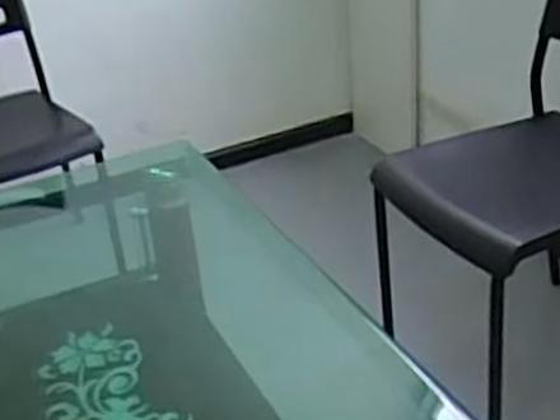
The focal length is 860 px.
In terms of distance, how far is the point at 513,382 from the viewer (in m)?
2.052

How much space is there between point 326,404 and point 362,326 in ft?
0.805

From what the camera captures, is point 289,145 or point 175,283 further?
point 289,145

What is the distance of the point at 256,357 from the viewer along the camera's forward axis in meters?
1.658

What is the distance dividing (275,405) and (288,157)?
1124mm

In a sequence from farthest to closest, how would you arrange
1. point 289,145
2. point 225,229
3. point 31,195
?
point 289,145 > point 31,195 > point 225,229

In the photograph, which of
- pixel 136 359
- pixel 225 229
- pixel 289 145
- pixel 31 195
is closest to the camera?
pixel 136 359

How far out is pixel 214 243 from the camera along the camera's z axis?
5.372 ft

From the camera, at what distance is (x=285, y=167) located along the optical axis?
278.1 centimetres

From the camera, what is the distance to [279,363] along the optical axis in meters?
1.656

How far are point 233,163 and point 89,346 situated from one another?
1208mm

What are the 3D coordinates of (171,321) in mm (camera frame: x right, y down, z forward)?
(-211, 215, 1663)

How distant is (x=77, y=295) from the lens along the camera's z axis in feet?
5.378

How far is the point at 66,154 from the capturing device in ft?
6.482

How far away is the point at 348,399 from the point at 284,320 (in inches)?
10.52

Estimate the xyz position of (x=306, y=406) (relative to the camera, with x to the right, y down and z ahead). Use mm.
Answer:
(53, 400, 1764)

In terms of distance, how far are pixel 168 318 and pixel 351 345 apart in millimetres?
355

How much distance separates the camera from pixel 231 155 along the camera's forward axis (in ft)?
8.535

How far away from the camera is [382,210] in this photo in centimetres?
152.2

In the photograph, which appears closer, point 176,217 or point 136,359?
point 136,359

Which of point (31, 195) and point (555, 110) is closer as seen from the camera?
point (555, 110)

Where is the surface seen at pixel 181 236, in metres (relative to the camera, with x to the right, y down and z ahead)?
(-0.191, 0.050, 1.657)

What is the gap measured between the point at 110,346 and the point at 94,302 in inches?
7.40
